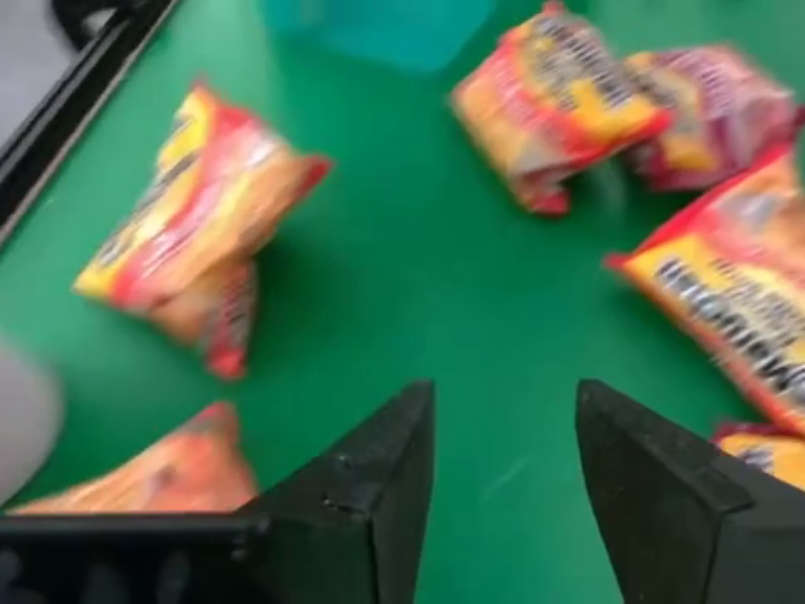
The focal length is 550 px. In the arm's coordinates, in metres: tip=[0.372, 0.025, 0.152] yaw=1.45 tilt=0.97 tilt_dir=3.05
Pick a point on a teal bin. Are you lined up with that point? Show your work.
Teal bin: pixel (384, 26)
Where the gripper would land if it went straight down: (496, 559)
Gap right in the image ≈ -0.069 m
Gap up in the image ≈ 0.351 m
Image right, in the arm's axes = (cos(yaw), sin(yaw)) = (cos(1.45), sin(1.45)) = (0.121, 0.993)
Image up, in the arm's axes = (-sin(yaw), cos(yaw)) = (-0.993, 0.121)
Move = gap right × image right + gap up × image up = -0.069 × (0.121, 0.993) + 0.351 × (-0.993, 0.121) = (-0.357, -0.026) m
Target = tip + move = (0.372, 0.025) + (-0.357, -0.026) = (0.015, -0.001) m
Length of the move = √((-0.357)² + (-0.026)²) = 0.358 m
Lined up (within 0.02 m)? 0.358 ≥ 0.02, so no
